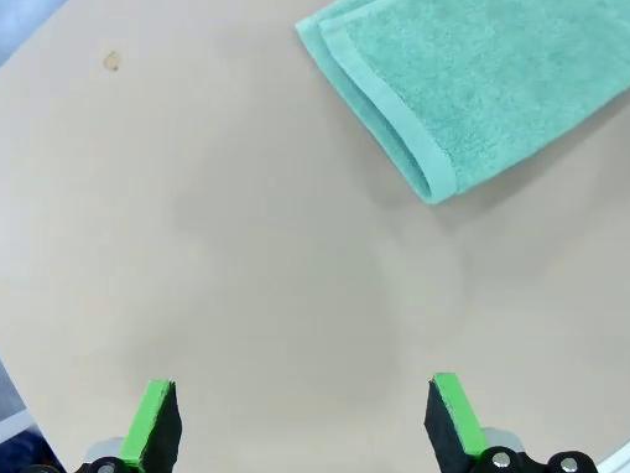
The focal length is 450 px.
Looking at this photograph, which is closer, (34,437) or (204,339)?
(204,339)

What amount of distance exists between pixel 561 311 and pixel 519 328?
3.5 cm

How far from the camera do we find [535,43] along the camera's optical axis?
0.949ft

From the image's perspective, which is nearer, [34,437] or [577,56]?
[577,56]

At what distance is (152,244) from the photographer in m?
0.32

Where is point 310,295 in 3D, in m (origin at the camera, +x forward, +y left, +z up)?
(0.310, 0.003, -0.041)

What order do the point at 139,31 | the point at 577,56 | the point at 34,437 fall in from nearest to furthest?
the point at 577,56 < the point at 139,31 < the point at 34,437

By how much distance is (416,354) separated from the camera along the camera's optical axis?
30.1 centimetres

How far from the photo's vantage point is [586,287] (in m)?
0.28

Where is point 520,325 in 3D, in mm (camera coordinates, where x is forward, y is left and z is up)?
(292, -146, -61)

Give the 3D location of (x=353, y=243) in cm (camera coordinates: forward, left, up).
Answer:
(30.6, -2.6, -0.5)

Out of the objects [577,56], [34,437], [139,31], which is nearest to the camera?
[577,56]

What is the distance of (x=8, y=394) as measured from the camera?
4.263 feet

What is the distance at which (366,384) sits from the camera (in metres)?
0.30

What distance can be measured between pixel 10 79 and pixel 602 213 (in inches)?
20.62

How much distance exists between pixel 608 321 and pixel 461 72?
8.40 inches

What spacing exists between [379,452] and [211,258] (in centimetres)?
19.0

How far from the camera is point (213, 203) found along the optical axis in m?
0.32

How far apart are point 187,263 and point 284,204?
0.08 metres

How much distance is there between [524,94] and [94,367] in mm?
397

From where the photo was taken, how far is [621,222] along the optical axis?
28.2 cm

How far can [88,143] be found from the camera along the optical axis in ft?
1.09
